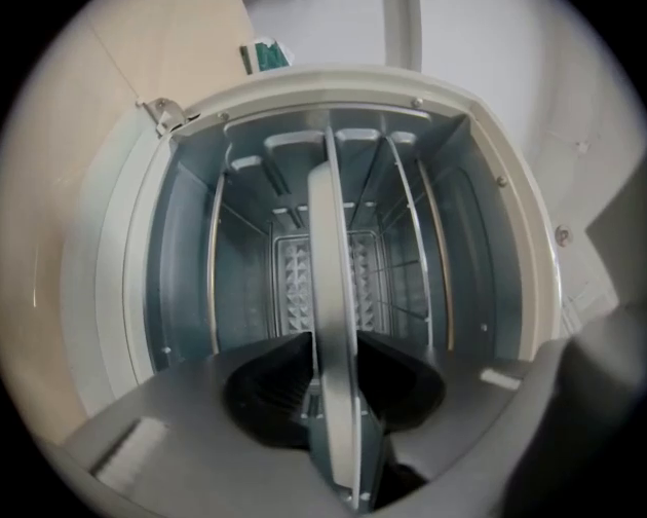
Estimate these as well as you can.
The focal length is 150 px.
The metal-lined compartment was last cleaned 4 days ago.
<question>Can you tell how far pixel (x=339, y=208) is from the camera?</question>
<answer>9.0 centimeters</answer>
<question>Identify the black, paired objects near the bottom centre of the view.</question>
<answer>They are the fingers of the gripper.</answer>
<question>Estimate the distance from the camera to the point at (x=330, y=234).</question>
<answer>8.9 centimeters</answer>
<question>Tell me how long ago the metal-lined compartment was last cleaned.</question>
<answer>It was last cleaned 4 days ago.</answer>
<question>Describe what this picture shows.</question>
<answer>A gripper with black fingers holds a flat, pale object in front of a metal-lined compartment with racks inside.</answer>
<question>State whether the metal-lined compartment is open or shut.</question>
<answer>Open</answer>
